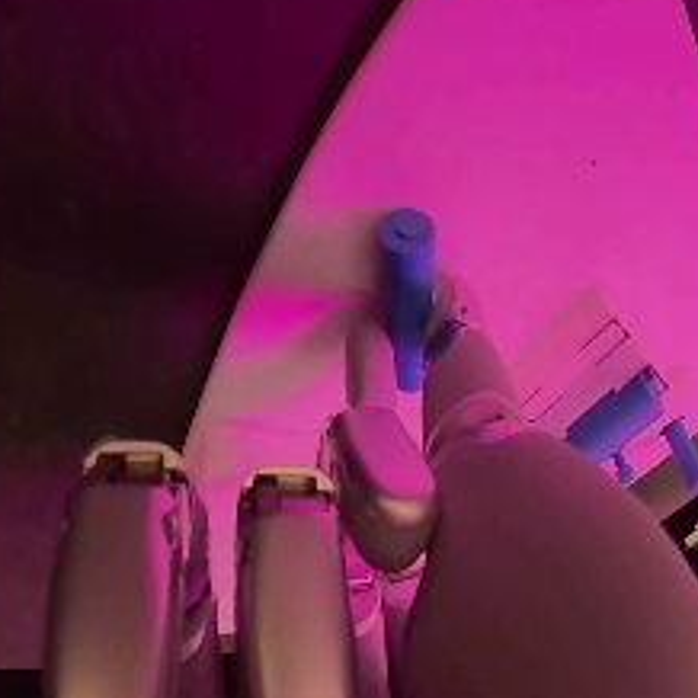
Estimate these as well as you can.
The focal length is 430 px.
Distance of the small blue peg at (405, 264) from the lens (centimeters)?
Close to 11.2 centimeters.
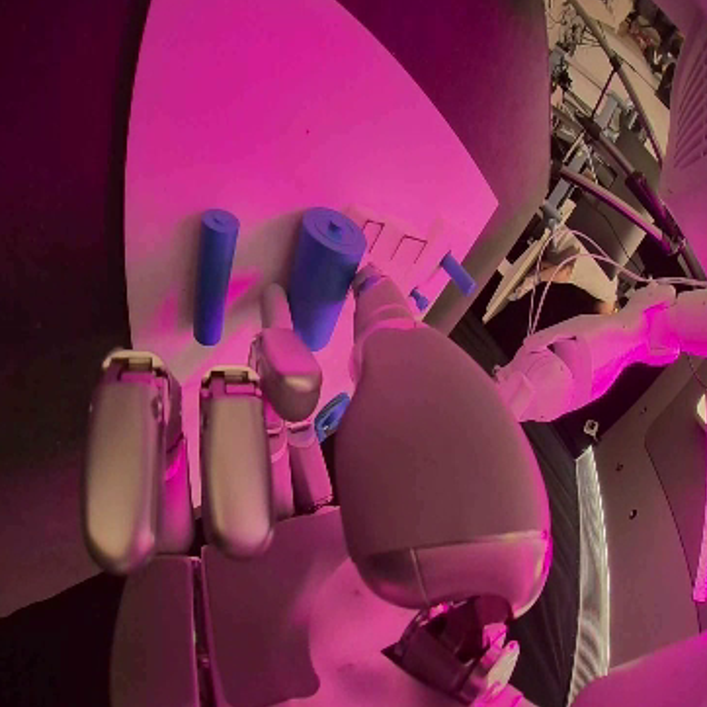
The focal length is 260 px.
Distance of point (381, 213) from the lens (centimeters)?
Close to 16.4 centimeters.
